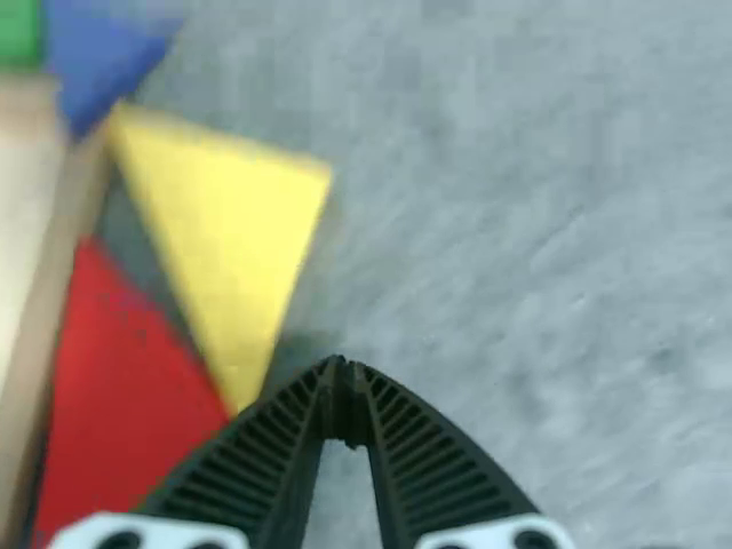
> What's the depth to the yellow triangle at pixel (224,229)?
Roughly 5.7 inches
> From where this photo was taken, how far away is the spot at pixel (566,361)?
Roughly 5.5 inches
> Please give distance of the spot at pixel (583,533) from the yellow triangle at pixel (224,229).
Roughly 4.9 inches
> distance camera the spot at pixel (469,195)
Roughly 5.9 inches
